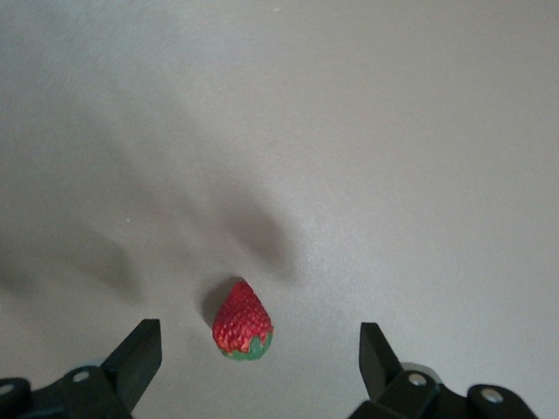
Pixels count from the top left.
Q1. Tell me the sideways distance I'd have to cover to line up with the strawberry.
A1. left 0.3 inches

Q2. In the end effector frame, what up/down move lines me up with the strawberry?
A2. up 0.3 inches

